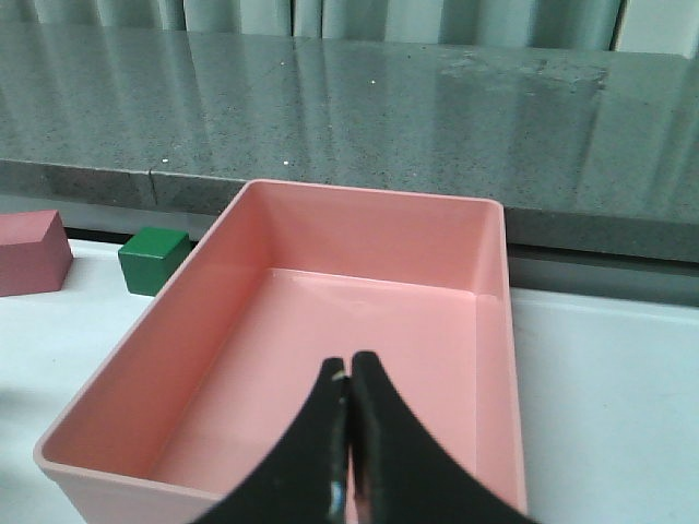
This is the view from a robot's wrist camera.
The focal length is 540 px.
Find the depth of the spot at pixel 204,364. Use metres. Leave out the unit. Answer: 0.439
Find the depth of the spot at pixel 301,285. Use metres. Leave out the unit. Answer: 0.542
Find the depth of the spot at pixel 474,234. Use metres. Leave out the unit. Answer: 0.503
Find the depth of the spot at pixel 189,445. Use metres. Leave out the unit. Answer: 0.384
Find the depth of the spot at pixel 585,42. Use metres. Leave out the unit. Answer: 1.010
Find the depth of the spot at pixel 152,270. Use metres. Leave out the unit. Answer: 0.512
